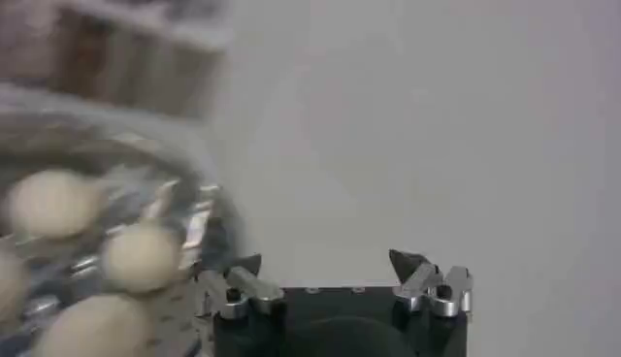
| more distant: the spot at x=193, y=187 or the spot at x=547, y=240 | the spot at x=193, y=187 |
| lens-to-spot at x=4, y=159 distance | 333 millimetres |
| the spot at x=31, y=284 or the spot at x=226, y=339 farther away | the spot at x=31, y=284 |
